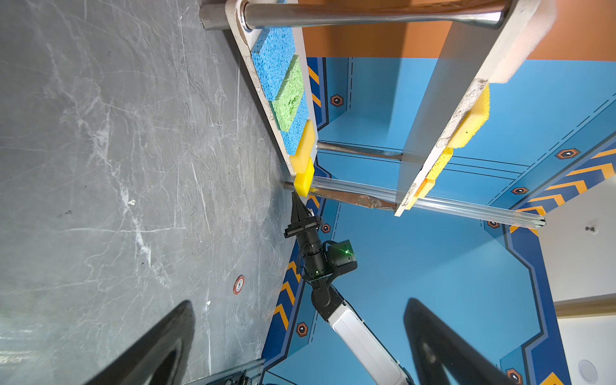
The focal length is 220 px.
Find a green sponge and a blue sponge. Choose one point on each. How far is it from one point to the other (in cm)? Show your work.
Green sponge: pixel (285, 105), depth ≈ 38.1 cm
Blue sponge: pixel (292, 137), depth ≈ 44.9 cm
Offset in the image plane ≈ 3.9 cm
Depth offset = 44.9 - 38.1 = 6.8 cm
Straight-line distance = sqrt(offset in the image plane^2 + depth offset^2) = sqrt(3.9^2 + 6.8^2) = 7.8 cm
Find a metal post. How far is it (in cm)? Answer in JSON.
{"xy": [279, 13], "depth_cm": 24.8}
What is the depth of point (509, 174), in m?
0.745
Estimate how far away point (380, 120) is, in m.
0.727
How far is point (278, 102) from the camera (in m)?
0.355
